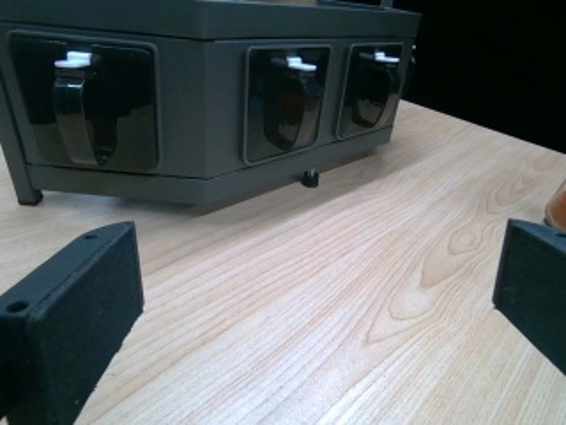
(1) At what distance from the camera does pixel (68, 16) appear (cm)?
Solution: about 21 cm
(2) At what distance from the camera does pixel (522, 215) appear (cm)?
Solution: about 38 cm
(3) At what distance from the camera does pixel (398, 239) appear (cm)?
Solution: about 31 cm
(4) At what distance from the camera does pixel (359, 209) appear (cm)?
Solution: about 34 cm
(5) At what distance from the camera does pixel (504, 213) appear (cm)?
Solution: about 37 cm
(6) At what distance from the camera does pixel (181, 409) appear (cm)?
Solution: about 16 cm
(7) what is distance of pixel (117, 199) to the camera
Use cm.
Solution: about 30 cm
